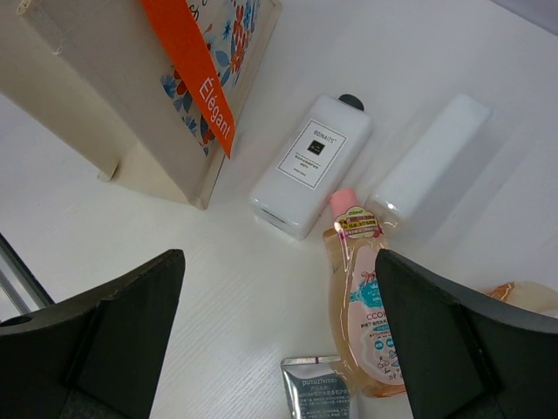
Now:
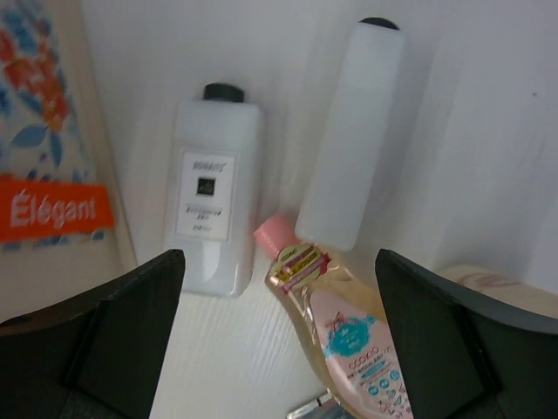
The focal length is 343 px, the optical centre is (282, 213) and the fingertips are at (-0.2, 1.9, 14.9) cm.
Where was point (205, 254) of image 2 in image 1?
[293, 189]
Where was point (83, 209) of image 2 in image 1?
[222, 123]
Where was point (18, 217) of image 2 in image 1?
[202, 91]
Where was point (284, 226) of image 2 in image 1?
[355, 201]
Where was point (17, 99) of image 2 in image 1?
[230, 37]
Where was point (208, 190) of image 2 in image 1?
[316, 150]
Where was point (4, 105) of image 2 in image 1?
[227, 32]
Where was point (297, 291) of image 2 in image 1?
[350, 241]
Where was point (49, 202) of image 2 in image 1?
[215, 100]
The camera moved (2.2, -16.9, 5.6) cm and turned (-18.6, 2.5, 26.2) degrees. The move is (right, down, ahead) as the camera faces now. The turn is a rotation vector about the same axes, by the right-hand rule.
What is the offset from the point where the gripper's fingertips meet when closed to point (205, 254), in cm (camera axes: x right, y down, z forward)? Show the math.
Same point in image 1: (293, 189)
Lens distortion: small
Corrected for the turn = (293, 189) rotated by (18.6, -2.5, -26.2) degrees = (239, 75)
Parallax in y = 75 - 254 = -179 px
Pixels from centre = 75 - 213 = -138 px
Depth = (focal length * move down - pixels from centre * move ahead) / parallax = (343 * (-16.9) - (-138) * 5.6) / (-179) = (-5796.7 - (-772.8)) / (-179) = -5023.9 / (-179) = 28.1 cm
Right of the camera = (x - centre x) * depth / focal length = (205 - 282) * 28.1 / 343 = -6.3 cm
Down from the camera = (y - centre y) * depth / focal length = (254 - 213) * 28.1 / 343 = 3.4 cm
Offset = (right, down, depth) - fingertips = (-6.3, 3.4, 28.1) - (-0.2, 1.9, 14.9) = (-6.1, 1.5, 13.2) cm
Between the fingers? no
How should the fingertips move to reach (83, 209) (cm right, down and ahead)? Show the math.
Same point in image 1: (222, 123)
Lens distortion: small
Corrected for the turn = (222, 123) rotated by (18.6, -2.5, -26.2) degrees = (131, 38)
Parallax in y = 38 - 209 = -171 px
Pixels from centre = 38 - 213 = -175 px
Depth = (focal length * move down - pixels from centre * move ahead) / parallax = (343 * (-16.9) - (-175) * 5.6) / (-171) = (-5796.7 - (-980)) / (-171) = -4816.7 / (-171) = 28.2 cm
Right of the camera ~ -16.6 cm
Down from the camera ~ -0.3 cm
Offset = (right, down, depth) - fingertips = (-16.6, -0.3, 28.2) - (-0.2, 1.9, 14.9) = (-16.4, -2.2, 13.3) cm
Between the fingers? no
